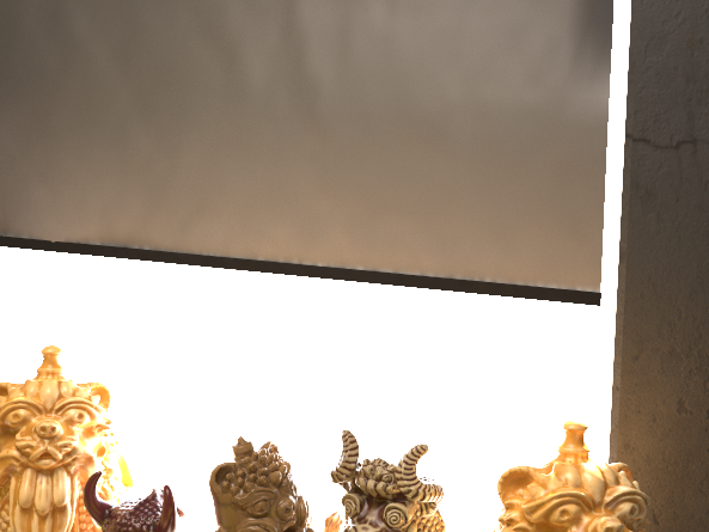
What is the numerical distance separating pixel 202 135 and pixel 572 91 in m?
0.96

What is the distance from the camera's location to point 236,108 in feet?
8.76

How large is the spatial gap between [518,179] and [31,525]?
1246mm

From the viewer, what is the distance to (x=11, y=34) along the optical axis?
2.91 metres

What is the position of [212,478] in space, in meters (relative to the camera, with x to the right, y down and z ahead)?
(-0.26, 0.38, 1.98)

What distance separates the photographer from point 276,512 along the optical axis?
197 cm

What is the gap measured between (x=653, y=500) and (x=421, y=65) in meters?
1.08

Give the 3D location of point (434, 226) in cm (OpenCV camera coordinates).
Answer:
(19, -9, 249)

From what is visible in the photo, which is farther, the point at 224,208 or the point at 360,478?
the point at 224,208

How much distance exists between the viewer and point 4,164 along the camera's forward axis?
298 centimetres

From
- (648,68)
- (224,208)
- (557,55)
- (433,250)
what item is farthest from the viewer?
(224,208)

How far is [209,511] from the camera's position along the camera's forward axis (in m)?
3.10

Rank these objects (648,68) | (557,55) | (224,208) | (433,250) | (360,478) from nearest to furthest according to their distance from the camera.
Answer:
(360,478)
(648,68)
(557,55)
(433,250)
(224,208)

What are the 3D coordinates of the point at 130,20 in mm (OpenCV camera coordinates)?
(-599, -654, 2780)

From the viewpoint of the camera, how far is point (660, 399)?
211 cm

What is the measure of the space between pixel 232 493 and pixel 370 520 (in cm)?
26

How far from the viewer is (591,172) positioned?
2335 millimetres

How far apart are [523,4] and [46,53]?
4.36 ft

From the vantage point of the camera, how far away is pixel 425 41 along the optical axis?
247 cm

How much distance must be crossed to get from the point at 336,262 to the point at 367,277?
0.30 ft

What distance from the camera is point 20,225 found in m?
2.96

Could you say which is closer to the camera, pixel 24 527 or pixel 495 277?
pixel 24 527

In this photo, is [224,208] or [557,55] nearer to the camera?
[557,55]
